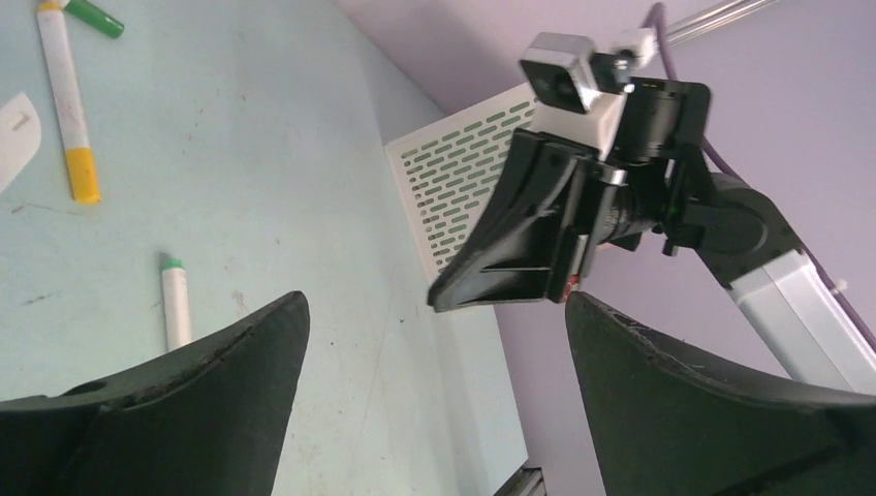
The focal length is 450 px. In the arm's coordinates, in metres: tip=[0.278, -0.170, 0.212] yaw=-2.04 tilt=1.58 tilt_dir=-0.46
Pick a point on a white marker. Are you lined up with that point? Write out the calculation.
White marker: at (178, 320)
Where the gripper would land if lowered straight down: (83, 410)
Gap right in the picture: about 0.025 m
Gap up in the picture: about 0.064 m
Picture right, in the arm's axes = (cos(yaw), sin(yaw)) = (cos(-2.04), sin(-2.04)) = (-0.452, -0.892)
Picture up, in the arm's axes = (-sin(yaw), cos(yaw)) = (0.892, -0.452)
Move = gap right * picture right + gap up * picture up = 0.025 * (-0.452, -0.892) + 0.064 * (0.892, -0.452) = (0.046, -0.051) m
Target = tip + move = (0.278, -0.170) + (0.046, -0.051) = (0.324, -0.221) m
Distance to move = sqrt(0.046^2 + (-0.051)^2) = 0.069 m
Lined up (within 0.02 m)? 0.069 >= 0.02, so no
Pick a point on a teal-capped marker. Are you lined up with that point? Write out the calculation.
Teal-capped marker: at (107, 28)
Where the gripper would land if lowered straight down: (83, 410)
Gap right in the picture: about -0.104 m, ignoring height (the point only appears right of the landing spot because of the viewpoint)
Gap up in the picture: about 0.218 m
Picture right, in the arm's axes = (cos(yaw), sin(yaw)) = (cos(-2.04), sin(-2.04)) = (-0.452, -0.892)
Picture up, in the arm's axes = (-sin(yaw), cos(yaw)) = (0.892, -0.452)
Move = gap right * picture right + gap up * picture up = -0.104 * (-0.452, -0.892) + 0.218 * (0.892, -0.452) = (0.241, -0.006) m
Target = tip + move = (0.278, -0.170) + (0.241, -0.006) = (0.519, -0.176) m
Distance to move = sqrt(0.241^2 + (-0.006)^2) = 0.241 m
Lined up (within 0.02 m)? 0.241 >= 0.02, so no
